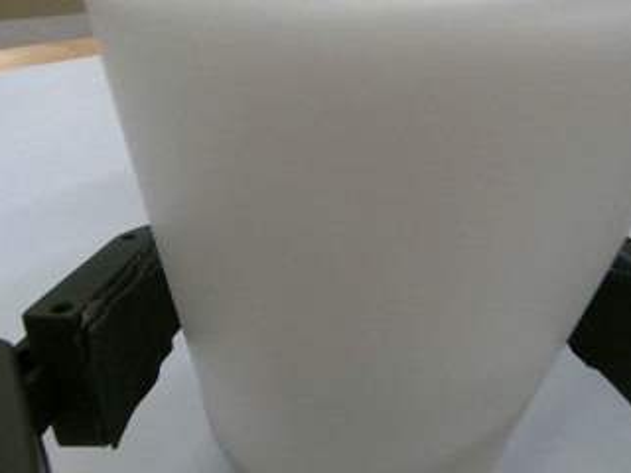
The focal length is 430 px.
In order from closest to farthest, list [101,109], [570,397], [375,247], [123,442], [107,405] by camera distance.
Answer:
[375,247]
[107,405]
[123,442]
[570,397]
[101,109]

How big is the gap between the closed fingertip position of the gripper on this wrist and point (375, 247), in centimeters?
6.2

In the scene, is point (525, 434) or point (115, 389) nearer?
point (115, 389)

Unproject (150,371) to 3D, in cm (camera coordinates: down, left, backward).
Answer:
(2.6, 3.2, -8.3)

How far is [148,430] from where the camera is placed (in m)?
0.14

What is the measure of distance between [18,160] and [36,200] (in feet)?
0.13

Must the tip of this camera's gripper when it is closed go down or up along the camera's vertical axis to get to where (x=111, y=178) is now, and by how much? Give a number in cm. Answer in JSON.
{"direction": "up", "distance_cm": 3.8}

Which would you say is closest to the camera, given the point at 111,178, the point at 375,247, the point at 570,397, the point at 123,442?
the point at 375,247

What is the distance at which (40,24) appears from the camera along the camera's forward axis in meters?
1.40

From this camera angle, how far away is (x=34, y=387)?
64 millimetres

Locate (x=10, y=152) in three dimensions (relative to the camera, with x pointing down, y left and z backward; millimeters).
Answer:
(-47, 170, -238)

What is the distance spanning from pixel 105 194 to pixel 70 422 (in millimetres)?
173

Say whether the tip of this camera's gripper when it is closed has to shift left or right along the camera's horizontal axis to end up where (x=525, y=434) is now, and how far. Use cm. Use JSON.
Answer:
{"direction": "right", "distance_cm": 6.4}

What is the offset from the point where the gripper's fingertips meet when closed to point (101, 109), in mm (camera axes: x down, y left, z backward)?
(-92, 155, -174)

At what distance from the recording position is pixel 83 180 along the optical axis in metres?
0.23

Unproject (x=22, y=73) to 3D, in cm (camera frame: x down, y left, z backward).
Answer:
(-11.9, 21.5, -31.1)

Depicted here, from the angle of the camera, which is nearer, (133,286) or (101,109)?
(133,286)

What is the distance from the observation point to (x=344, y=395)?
0.07 m

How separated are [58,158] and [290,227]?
23.9 centimetres

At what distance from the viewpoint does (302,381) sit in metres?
0.07

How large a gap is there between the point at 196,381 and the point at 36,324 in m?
0.10

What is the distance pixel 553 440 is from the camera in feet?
0.50

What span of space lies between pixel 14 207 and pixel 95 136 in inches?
2.86

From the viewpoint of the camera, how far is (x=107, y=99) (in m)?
0.30

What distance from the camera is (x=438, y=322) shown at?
5.6 cm

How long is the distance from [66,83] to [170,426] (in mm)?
275

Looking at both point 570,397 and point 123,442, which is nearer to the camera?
point 123,442
